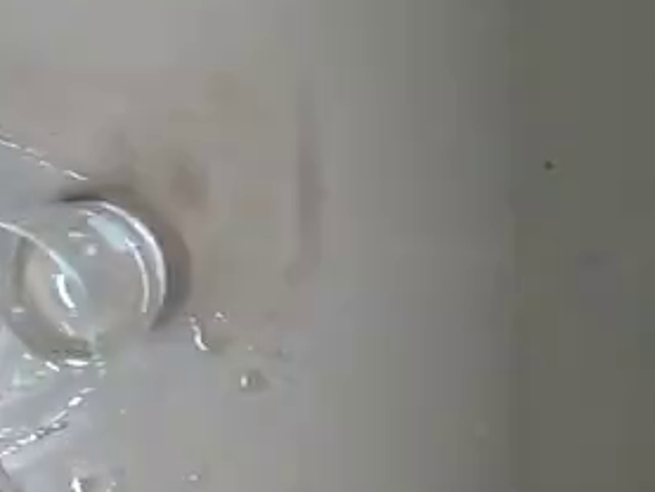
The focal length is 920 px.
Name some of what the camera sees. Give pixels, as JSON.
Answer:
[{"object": "beaker", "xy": [24, 299]}]

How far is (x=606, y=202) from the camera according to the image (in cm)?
44.2

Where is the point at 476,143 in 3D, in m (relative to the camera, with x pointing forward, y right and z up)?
(0.444, 0.067, 0.047)

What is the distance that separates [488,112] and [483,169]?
26mm

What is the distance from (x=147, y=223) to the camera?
46.3cm

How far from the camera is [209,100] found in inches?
17.81

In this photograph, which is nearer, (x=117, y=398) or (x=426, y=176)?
(x=426, y=176)

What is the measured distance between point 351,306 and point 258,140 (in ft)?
0.305

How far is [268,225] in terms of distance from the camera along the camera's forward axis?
457 mm

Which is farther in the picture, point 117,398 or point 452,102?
point 117,398

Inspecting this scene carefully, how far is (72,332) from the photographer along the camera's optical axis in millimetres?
472

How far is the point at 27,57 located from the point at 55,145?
4.6 cm

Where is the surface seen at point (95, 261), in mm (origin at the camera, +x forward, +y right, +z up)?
(464, -120, -8)

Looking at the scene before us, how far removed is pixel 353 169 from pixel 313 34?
0.216 feet

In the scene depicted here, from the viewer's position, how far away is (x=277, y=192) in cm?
45.5

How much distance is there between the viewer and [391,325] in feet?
1.503

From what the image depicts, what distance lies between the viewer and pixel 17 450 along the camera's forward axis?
0.486 metres
